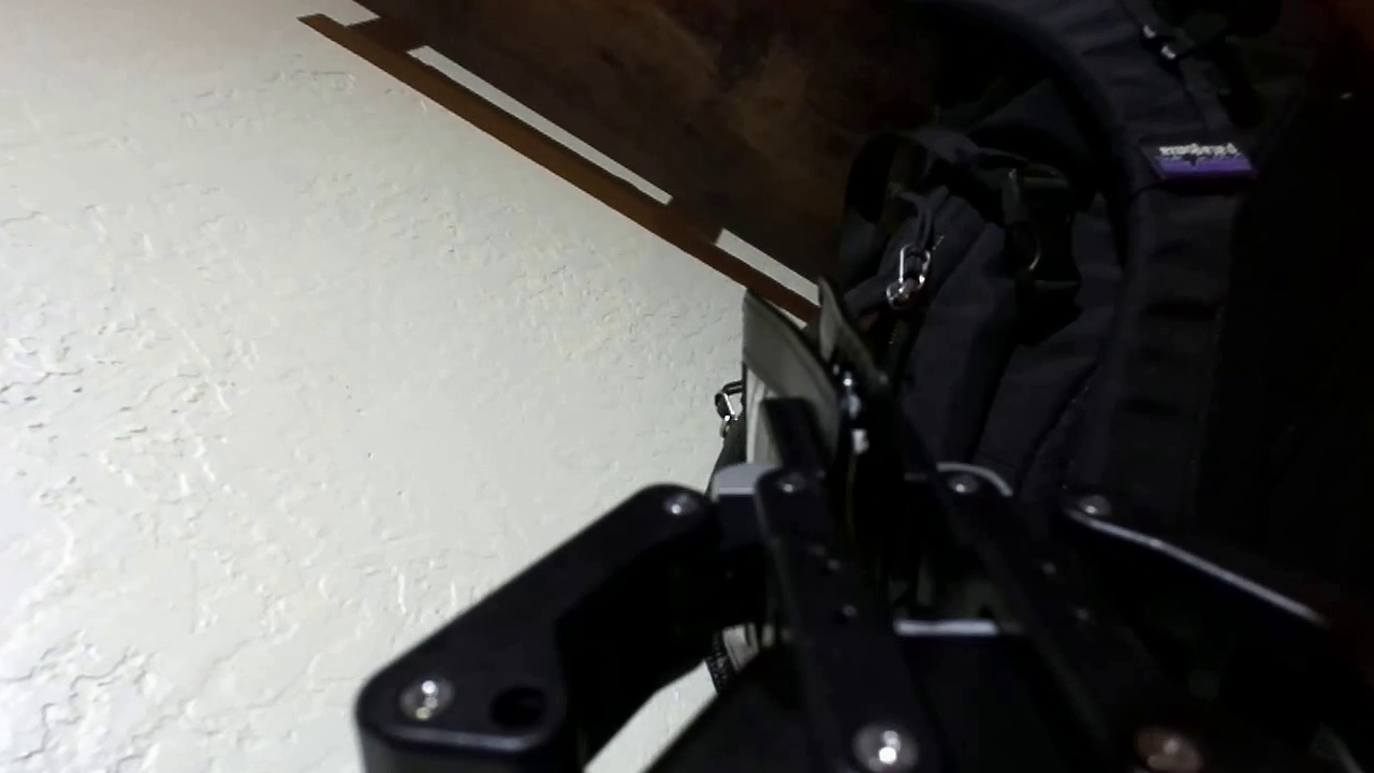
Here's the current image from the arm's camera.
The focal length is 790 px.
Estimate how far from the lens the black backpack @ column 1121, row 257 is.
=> I'd estimate 29.3 cm.
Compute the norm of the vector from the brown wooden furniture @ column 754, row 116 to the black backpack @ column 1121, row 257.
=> Somewhere around 27.4 cm.
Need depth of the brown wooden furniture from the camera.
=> I'd estimate 50.5 cm.
